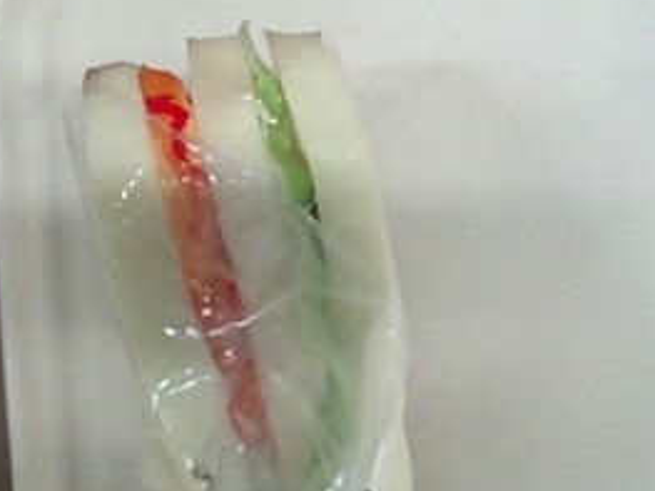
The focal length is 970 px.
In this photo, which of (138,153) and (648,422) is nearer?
(138,153)

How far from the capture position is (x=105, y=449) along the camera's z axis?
0.829 ft

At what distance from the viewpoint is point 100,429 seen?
0.25m

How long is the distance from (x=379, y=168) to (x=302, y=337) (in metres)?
0.09

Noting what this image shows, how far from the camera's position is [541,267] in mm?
229

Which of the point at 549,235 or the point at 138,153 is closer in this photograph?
the point at 138,153

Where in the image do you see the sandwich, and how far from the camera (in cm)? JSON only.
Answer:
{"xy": [232, 290], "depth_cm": 15.2}

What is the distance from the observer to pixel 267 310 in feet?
0.49

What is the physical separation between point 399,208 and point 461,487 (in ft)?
0.24

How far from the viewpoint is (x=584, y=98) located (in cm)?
22.1

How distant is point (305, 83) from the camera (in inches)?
6.53

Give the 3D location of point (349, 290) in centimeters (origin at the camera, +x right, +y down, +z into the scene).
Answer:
(0.4, 0.7, 15.4)

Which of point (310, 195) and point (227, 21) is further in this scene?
point (227, 21)

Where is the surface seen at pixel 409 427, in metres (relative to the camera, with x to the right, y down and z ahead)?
(0.021, 0.045, 0.241)

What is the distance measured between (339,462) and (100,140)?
6.6 centimetres

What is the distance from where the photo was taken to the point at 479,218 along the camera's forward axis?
229 mm

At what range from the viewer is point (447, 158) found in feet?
0.75

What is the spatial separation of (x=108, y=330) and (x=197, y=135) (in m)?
0.10
